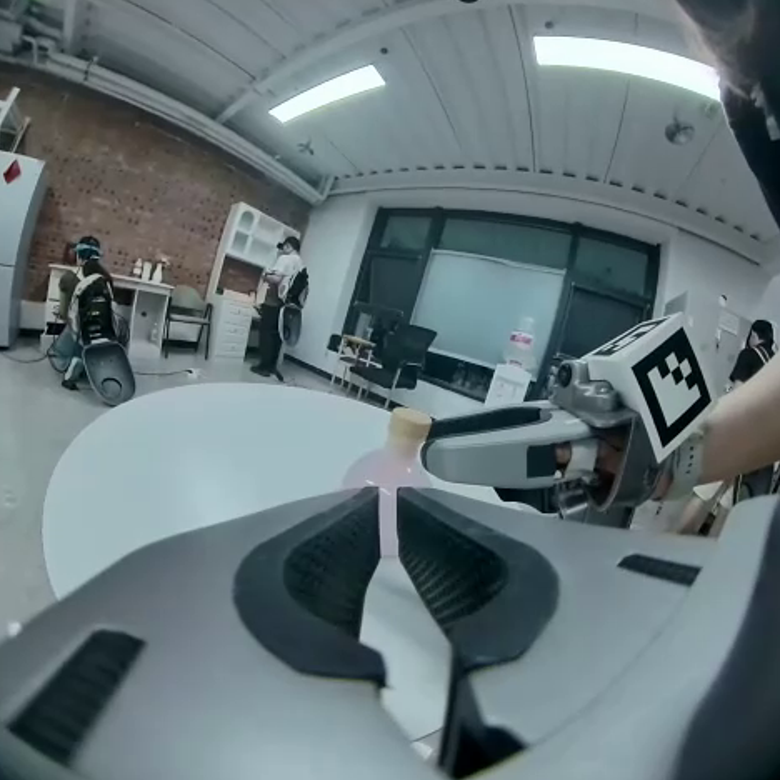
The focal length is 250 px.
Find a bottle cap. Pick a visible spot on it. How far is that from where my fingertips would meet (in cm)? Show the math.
Where the fingertips would meet: pixel (406, 480), depth ~ 11.0 cm
Bottle cap: pixel (410, 425), depth ~ 15.6 cm
Ahead = object depth - fingertip depth = 15.6 - 11.0 = 4.6 cm
Right of the fingertips ~ 0.6 cm
Down from the fingertips ~ -1.5 cm
Total distance = sqrt(ahead**2 + right**2 + down**2) = sqrt(4.6**2 + 0.6**2 + (-1.5)**2) = 4.9 cm
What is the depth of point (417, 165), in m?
2.49
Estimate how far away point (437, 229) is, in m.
2.90
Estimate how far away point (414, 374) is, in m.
2.27
